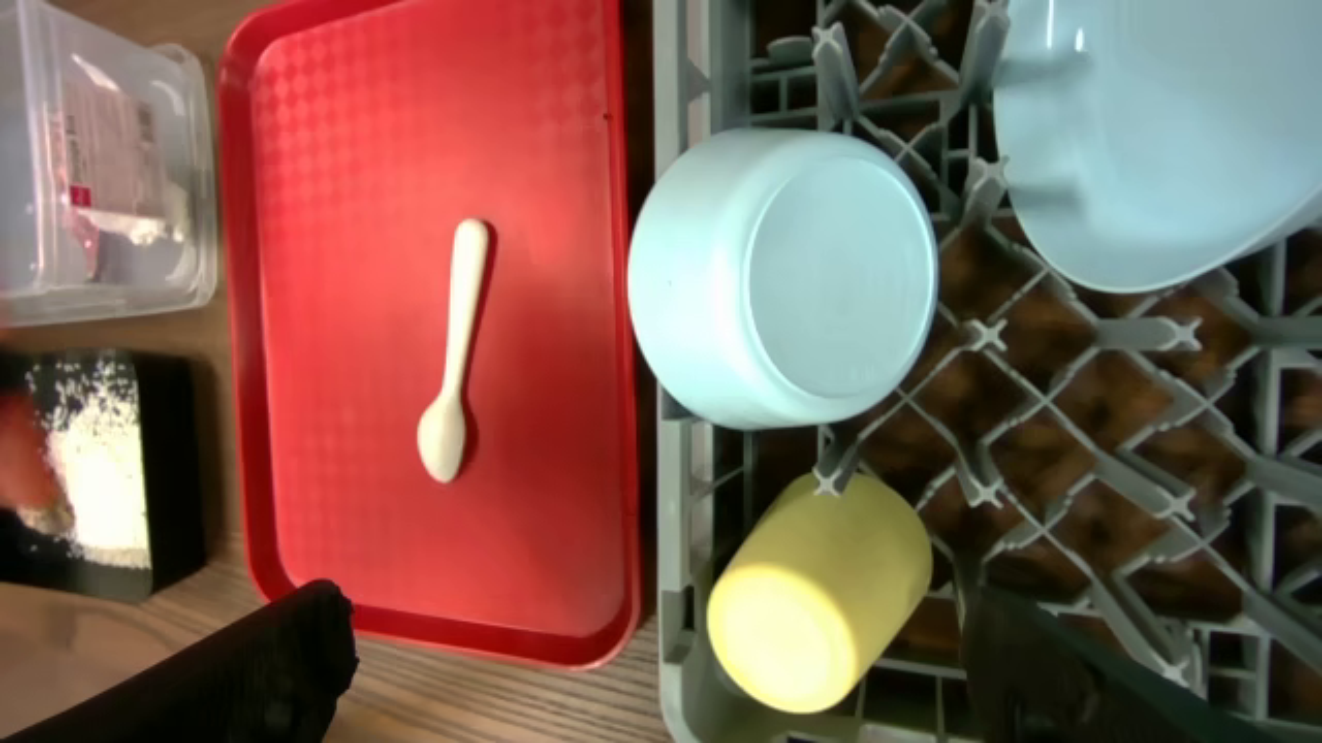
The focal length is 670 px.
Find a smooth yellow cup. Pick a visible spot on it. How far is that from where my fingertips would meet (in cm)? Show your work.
Where the fingertips would meet: at (652, 615), depth ≈ 9.5 cm
Smooth yellow cup: at (819, 591), depth ≈ 22.6 cm
Forward = object depth - fingertip depth = 22.6 - 9.5 = 13.1 cm
Right of the fingertips ≈ 5.6 cm
Down from the fingertips ≈ 4.0 cm
Total distance = √(forward² + right² + down²) = √(13.1² + 5.6² + 4.0²) = 14.8 cm
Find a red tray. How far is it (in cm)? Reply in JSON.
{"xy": [424, 112], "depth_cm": 40.5}
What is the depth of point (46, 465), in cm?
51.7
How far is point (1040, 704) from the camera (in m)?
0.077
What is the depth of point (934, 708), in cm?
28.7
